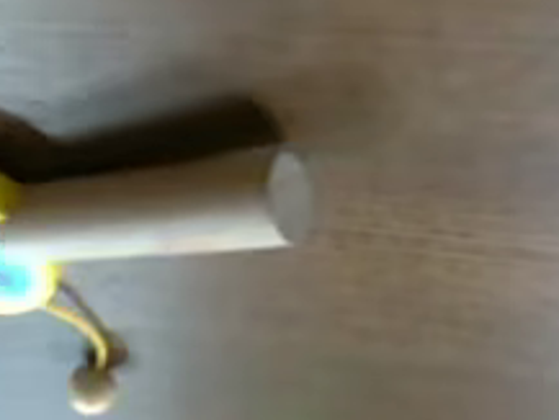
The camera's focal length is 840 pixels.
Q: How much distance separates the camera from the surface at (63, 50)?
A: 12.7 centimetres
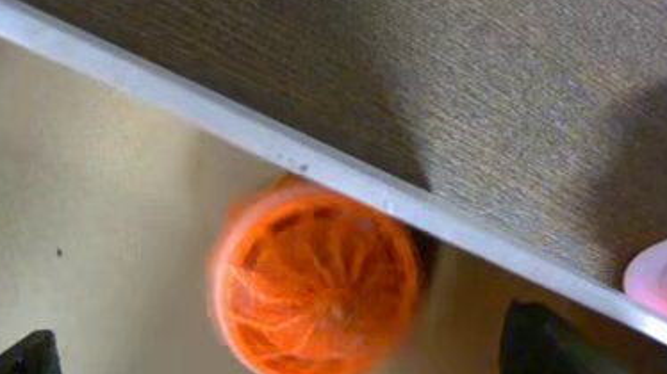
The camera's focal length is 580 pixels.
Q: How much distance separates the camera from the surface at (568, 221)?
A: 19.3 centimetres
